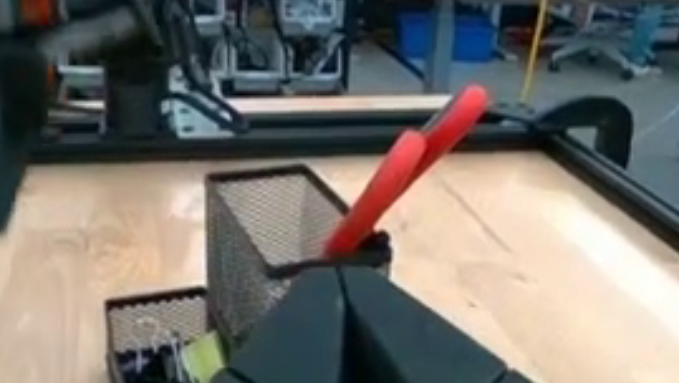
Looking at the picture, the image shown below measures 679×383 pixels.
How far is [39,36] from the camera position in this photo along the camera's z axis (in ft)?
1.18

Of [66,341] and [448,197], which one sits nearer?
[66,341]

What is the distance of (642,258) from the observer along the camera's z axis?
569 mm

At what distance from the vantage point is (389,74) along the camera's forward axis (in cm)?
387.1

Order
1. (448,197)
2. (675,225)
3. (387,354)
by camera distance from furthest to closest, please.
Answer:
(448,197) > (675,225) > (387,354)

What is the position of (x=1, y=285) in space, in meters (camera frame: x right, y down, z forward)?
(-0.204, 0.057, 0.473)

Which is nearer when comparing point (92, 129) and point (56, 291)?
point (56, 291)

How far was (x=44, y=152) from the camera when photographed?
653 millimetres

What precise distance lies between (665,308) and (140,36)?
1.126 feet

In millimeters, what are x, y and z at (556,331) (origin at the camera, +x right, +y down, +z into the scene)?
(120, 78, 476)

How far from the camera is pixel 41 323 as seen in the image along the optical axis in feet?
1.44

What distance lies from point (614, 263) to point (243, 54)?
1877 mm

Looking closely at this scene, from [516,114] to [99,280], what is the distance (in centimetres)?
44.2

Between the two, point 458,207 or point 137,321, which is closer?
point 137,321

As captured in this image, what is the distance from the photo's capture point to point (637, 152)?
3311 millimetres

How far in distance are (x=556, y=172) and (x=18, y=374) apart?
476mm

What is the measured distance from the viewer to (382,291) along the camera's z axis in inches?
3.79

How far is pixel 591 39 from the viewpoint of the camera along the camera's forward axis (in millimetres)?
4459

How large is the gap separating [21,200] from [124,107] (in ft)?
0.42

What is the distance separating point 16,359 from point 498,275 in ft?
0.97

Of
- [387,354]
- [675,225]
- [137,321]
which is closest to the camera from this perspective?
[387,354]

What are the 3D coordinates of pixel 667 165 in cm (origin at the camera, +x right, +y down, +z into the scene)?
(122.3, -10.3, 321.9)

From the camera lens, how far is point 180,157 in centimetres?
68.4
